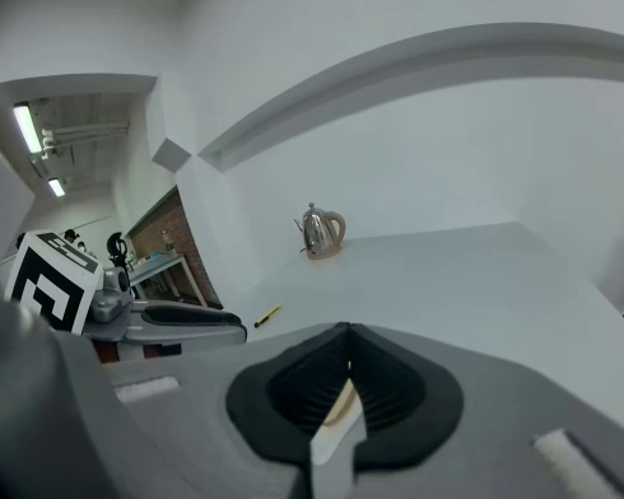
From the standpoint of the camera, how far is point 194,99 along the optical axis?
925 millimetres

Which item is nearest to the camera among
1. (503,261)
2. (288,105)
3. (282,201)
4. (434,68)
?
(503,261)

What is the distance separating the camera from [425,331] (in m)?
0.289

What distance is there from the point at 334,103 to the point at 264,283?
77.7 cm

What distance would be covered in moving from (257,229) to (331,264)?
27.43 inches

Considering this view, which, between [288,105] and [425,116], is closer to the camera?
[425,116]

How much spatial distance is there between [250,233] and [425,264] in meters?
1.106

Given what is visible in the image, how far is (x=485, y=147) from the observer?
45.2cm

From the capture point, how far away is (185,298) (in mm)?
2772

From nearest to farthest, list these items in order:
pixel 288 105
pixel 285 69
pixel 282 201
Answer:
1. pixel 285 69
2. pixel 288 105
3. pixel 282 201

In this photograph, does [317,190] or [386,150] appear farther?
[317,190]

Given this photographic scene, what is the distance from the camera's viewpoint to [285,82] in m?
0.605

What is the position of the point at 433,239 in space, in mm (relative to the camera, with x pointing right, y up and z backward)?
(438, 29, -612)

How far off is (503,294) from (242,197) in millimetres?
1314

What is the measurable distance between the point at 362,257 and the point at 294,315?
1.082ft

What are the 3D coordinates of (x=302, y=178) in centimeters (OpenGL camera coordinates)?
(-5.3, 34.4, -91.5)

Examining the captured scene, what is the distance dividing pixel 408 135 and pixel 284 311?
28.71 inches

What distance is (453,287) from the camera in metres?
0.357

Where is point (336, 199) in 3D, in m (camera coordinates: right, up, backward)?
(0.111, 0.231, -0.863)

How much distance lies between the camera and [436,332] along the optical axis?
0.278 meters

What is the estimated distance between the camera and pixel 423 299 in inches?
14.34

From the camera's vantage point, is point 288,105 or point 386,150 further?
point 288,105

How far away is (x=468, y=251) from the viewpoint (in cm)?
45.6
